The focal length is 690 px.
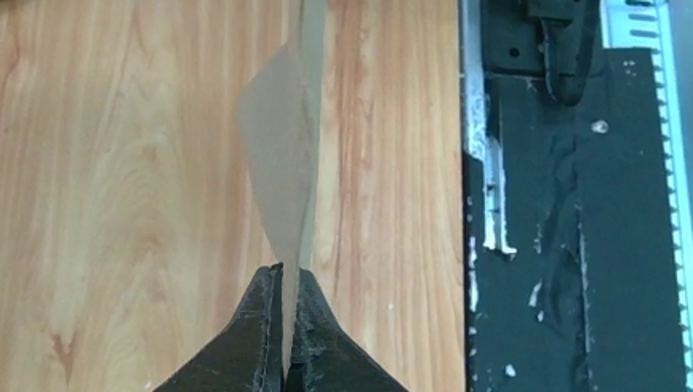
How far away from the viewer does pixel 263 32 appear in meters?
0.39

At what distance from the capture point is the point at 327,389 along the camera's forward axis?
84 mm

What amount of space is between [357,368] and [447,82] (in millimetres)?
329

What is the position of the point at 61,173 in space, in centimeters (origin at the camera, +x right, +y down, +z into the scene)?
(-14.9, -1.2, 35.0)

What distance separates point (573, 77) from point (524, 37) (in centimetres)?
3.6

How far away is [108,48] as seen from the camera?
0.37 meters

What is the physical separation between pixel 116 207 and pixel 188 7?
122 mm

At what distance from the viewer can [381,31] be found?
0.41 m

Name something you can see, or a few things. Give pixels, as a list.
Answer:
- brown paper coffee filter [296, 133]

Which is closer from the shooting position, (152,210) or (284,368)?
(284,368)

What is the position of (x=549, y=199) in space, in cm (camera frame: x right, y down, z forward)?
(11.1, 0.2, 39.2)

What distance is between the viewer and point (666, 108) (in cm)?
42.0

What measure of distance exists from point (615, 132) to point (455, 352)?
6.28 inches

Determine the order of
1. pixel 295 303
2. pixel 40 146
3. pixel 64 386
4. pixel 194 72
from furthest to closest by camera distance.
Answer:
pixel 194 72 > pixel 40 146 > pixel 64 386 > pixel 295 303

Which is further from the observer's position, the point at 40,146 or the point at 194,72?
the point at 194,72

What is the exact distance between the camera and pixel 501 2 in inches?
16.26

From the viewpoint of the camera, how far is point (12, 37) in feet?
1.19

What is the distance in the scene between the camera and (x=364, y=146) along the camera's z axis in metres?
0.38
